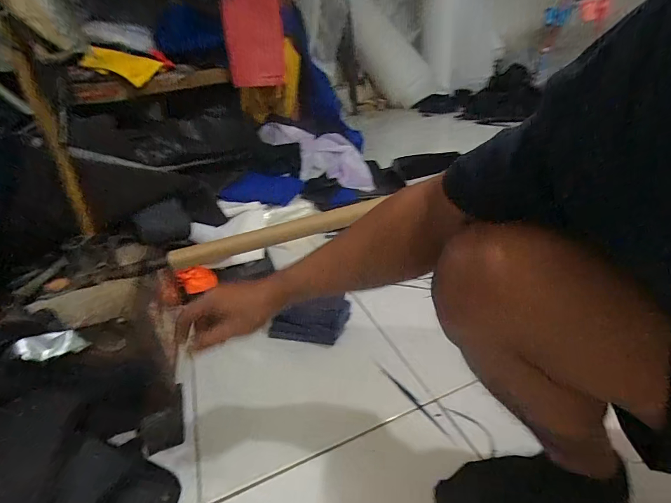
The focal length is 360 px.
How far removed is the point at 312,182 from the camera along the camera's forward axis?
4.885 ft

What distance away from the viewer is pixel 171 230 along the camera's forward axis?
870 mm

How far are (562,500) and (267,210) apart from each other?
3.206 ft

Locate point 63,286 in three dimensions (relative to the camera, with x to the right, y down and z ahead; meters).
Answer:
(-0.469, 0.060, 0.613)

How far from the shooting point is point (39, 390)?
495mm

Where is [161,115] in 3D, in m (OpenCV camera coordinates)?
(-0.694, -0.542, 1.419)

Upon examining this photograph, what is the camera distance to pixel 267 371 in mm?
710

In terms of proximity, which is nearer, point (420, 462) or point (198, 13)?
point (420, 462)

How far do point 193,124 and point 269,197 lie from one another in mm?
451

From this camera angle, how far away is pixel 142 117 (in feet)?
4.55

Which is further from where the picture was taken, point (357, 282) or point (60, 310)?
point (60, 310)

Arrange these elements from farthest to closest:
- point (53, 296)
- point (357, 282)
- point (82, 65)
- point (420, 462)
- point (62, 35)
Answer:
point (82, 65) → point (62, 35) → point (53, 296) → point (420, 462) → point (357, 282)

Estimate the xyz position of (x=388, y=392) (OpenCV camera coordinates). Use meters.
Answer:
(0.096, 0.257, 0.645)

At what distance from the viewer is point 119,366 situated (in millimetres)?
579

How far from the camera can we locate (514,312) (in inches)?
10.59

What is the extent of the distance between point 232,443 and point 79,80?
1.33m

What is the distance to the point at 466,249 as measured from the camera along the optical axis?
26.1cm

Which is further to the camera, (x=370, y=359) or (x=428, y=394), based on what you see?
(x=370, y=359)

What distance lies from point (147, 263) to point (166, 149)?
2.626 ft

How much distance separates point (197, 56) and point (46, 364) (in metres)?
1.34

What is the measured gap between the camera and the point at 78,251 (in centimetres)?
63.9

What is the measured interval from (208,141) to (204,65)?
304mm

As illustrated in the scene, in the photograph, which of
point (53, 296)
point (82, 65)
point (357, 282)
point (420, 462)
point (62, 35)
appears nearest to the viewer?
point (357, 282)
